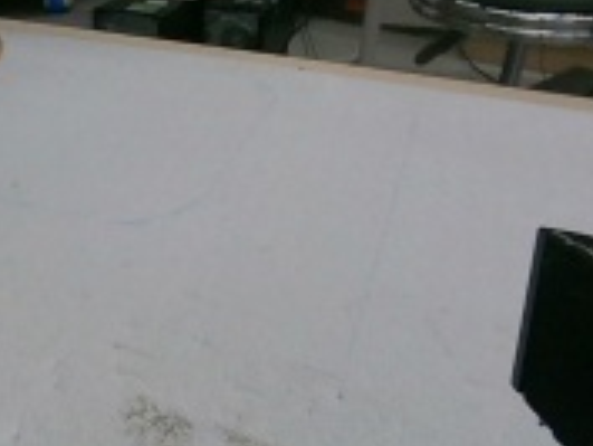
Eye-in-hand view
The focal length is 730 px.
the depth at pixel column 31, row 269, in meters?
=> about 0.236 meters
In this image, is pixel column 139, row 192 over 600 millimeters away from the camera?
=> no
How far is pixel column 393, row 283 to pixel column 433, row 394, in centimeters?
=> about 5.2 centimeters
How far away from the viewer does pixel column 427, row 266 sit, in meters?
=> about 0.264 meters
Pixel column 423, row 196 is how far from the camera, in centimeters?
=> about 31.0 centimeters
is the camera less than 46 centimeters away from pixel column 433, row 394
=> yes
